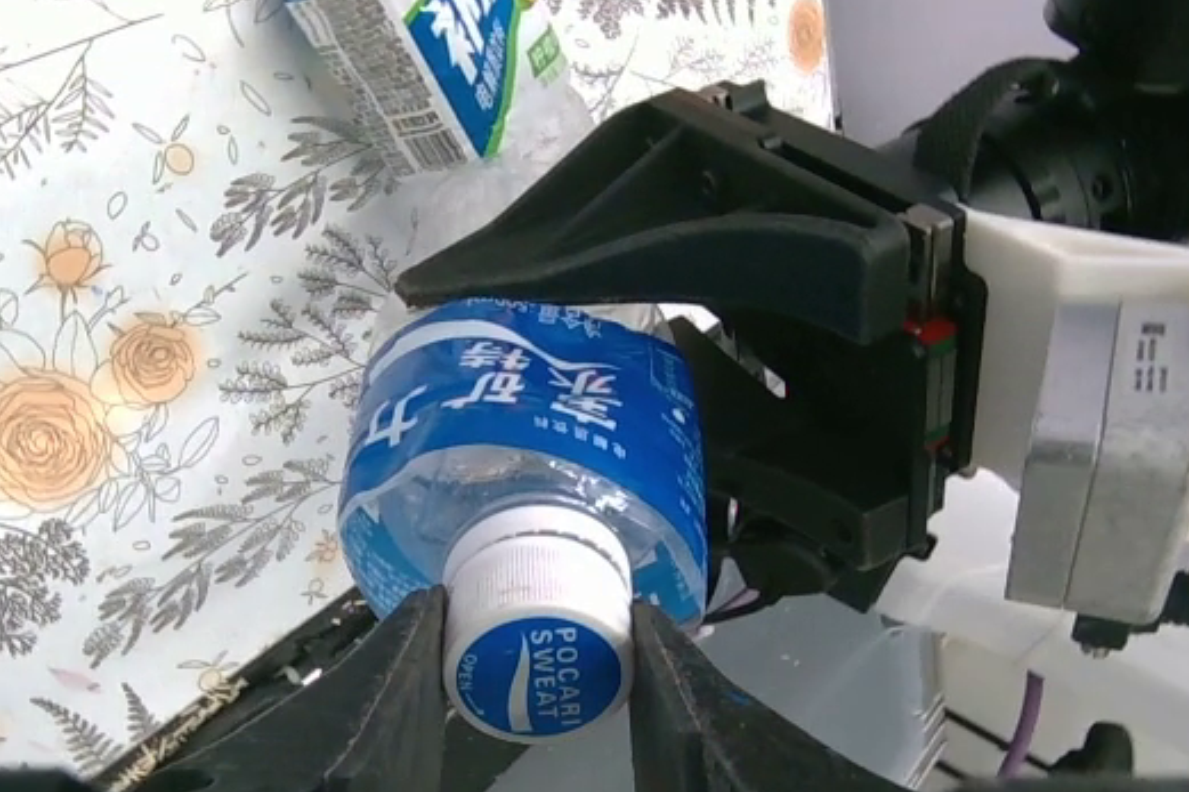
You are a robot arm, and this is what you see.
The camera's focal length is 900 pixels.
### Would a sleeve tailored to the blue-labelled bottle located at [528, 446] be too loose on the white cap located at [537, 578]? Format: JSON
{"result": "yes"}

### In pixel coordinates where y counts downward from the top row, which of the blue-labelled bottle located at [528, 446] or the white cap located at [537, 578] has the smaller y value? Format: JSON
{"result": "the blue-labelled bottle"}

